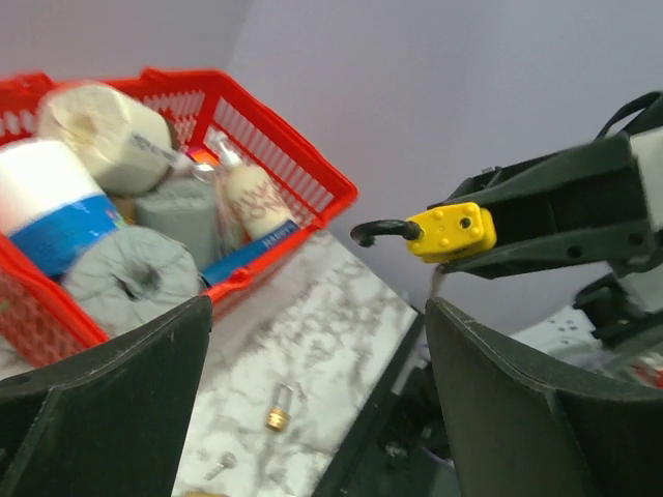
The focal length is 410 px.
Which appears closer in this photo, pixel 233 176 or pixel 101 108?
pixel 101 108

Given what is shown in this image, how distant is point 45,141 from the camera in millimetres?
364

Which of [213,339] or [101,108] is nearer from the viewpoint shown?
[101,108]

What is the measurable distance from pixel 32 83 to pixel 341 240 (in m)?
0.66

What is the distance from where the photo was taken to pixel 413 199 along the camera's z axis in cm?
86.7

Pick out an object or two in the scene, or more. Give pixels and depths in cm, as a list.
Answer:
- padlock (451, 230): 23.0 cm

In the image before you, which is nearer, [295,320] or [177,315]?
[177,315]

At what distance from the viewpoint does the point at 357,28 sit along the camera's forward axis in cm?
78.2

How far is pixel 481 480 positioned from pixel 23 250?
1.295 feet

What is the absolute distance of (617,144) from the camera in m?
0.24

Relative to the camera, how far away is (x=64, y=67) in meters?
0.64

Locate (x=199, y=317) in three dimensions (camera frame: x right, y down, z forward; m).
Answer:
(-0.045, 0.021, 0.136)

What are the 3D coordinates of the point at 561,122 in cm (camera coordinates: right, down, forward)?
(38.9, -22.3, 68.6)

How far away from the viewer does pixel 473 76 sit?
0.72 meters

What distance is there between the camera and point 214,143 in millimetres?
642

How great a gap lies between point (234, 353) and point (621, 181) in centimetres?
53.4

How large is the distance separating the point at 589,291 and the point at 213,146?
60.5 centimetres

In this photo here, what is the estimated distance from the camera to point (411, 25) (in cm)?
73.6
